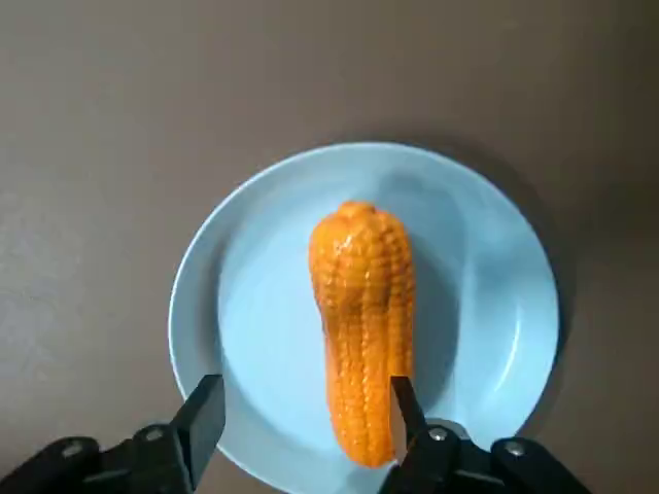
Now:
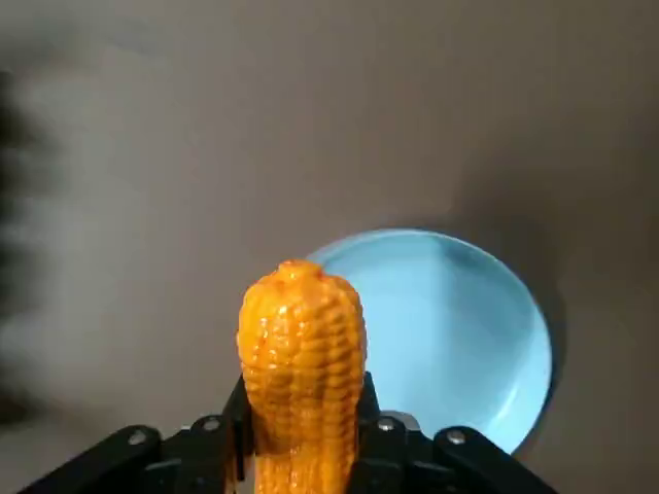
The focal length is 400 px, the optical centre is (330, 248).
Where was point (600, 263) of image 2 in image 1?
[602, 154]
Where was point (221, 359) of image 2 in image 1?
[149, 365]
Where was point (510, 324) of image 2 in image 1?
[499, 253]
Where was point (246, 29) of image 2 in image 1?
out of view
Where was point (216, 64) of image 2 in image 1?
out of view
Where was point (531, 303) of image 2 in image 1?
[521, 217]
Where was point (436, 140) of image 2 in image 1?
[358, 26]
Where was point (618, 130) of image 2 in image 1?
out of view
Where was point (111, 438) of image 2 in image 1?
on the gripper
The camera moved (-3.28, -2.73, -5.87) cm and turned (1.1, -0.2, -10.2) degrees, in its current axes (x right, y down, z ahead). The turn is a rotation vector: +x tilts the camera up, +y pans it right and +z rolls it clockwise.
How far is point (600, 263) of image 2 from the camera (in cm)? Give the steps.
Same point in image 1: (602, 154)
Lens distortion: small
Corrected for the turn = (602, 154) rotated by (-1.1, 0.2, 10.2) degrees = (615, 211)
Parallax in y = 211 - 263 = -52 px
Pixels from centre = 211 - 248 = -37 px
Depth = (focal length * move down - pixels from centre * move ahead) / parallax = (400 * (-2.73) - (-37) * (-5.87)) / (-52) = (-1092 - 217.19) / (-52) = -1309.19 / (-52) = 25.2 cm
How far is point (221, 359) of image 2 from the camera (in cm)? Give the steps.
Same point in image 1: (149, 365)
Lens distortion: small
Corrected for the turn = (149, 365) rotated by (-1.1, 0.2, 10.2) degrees = (131, 339)
Parallax in x = 131 - 221 = -90 px
Pixels from centre = 131 - 330 = -199 px
Depth = (focal length * move right - pixels from centre * move ahead) / parallax = (400 * (-3.28) - (-199) * (-5.87)) / (-90) = (-1312 - 1168.13) / (-90) = -2480.13 / (-90) = 27.6 cm
